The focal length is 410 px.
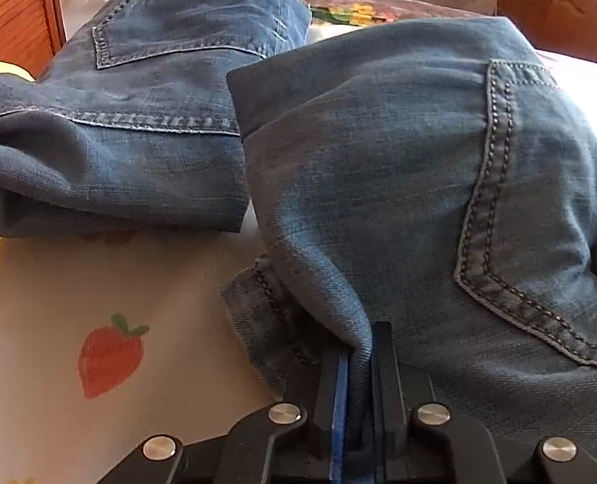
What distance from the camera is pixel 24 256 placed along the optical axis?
16.1 centimetres

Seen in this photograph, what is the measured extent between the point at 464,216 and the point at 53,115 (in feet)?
0.502

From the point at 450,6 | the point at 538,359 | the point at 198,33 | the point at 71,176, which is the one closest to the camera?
the point at 538,359

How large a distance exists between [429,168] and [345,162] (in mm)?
25

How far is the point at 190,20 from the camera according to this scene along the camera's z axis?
0.236 metres

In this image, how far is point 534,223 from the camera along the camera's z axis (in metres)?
0.115

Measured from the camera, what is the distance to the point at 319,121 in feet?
0.401

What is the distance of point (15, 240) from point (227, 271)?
0.115m

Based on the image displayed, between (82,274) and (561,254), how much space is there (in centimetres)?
18.5

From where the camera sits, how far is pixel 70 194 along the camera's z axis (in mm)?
132

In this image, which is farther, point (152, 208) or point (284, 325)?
point (152, 208)

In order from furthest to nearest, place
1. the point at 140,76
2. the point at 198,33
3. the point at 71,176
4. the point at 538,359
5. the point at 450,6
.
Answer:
the point at 450,6
the point at 198,33
the point at 140,76
the point at 71,176
the point at 538,359

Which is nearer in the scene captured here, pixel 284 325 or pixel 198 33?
pixel 284 325

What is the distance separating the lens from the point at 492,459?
5.8 cm

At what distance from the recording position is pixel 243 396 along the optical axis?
127mm

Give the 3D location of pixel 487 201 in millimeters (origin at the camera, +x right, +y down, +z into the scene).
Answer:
(58, -13, 115)

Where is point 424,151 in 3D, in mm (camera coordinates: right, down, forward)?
(37, -27, 116)

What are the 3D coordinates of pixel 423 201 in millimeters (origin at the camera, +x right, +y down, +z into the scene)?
(37, -12, 116)

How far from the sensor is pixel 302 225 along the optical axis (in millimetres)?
116

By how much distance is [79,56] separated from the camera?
0.739ft

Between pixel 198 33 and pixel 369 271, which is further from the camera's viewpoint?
pixel 198 33

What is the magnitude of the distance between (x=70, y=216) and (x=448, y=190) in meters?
0.141

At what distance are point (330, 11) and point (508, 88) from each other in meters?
1.171
